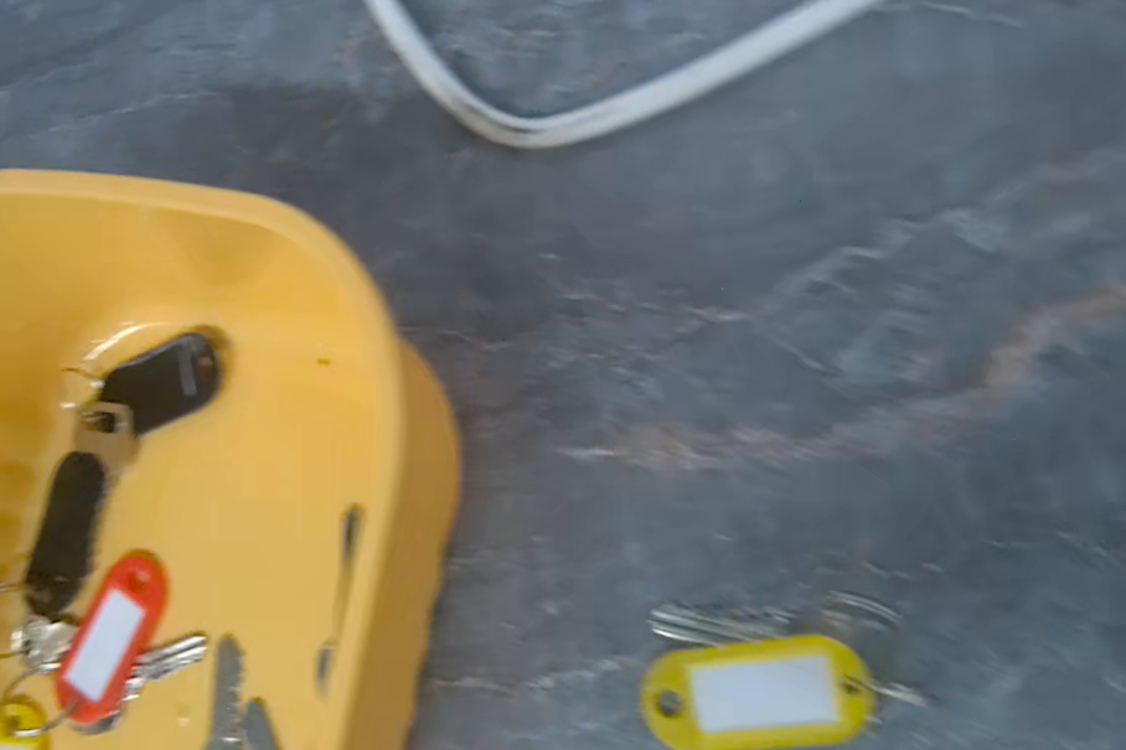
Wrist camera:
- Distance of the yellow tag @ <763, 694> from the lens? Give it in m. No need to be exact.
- It's 0.19m away.
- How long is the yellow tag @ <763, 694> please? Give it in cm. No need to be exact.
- Roughly 5cm at its longest.
